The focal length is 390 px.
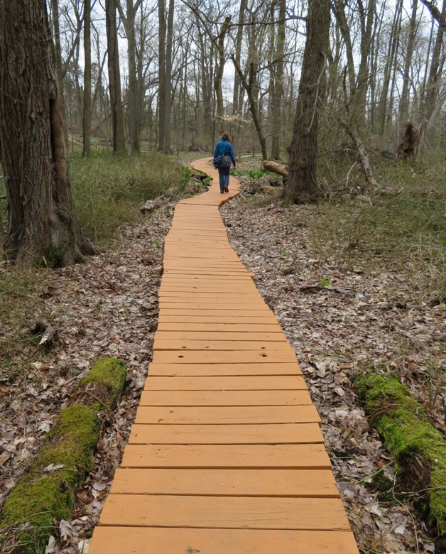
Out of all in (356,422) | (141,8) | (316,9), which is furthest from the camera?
(141,8)

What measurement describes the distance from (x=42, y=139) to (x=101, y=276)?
6.96ft

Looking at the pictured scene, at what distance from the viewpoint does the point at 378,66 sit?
12.4 metres

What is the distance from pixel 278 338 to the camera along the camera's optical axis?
4043 millimetres

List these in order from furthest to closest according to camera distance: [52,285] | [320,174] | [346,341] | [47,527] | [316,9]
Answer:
[320,174]
[316,9]
[52,285]
[346,341]
[47,527]

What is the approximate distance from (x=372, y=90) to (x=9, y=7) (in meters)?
14.5

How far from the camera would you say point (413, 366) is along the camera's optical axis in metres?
3.61

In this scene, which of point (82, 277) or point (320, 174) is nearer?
point (82, 277)

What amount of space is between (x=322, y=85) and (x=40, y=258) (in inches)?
299

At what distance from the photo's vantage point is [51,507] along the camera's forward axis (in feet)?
7.13

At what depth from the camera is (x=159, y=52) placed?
2350 cm

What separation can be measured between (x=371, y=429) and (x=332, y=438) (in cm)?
33

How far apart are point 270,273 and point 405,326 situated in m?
2.64

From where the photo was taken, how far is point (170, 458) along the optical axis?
2469 millimetres

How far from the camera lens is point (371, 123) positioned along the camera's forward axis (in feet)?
37.6

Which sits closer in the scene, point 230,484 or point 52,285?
point 230,484

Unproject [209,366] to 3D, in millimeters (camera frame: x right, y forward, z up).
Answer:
(-119, 3518, -811)

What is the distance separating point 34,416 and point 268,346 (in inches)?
85.7

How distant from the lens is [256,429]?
273cm

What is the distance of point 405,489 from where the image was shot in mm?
2438

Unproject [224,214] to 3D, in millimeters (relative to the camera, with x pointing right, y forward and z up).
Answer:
(30, 10930, 1756)

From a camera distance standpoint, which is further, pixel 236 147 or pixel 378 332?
pixel 236 147

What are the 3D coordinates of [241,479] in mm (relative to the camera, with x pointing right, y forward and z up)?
(112, 2305, -1208)
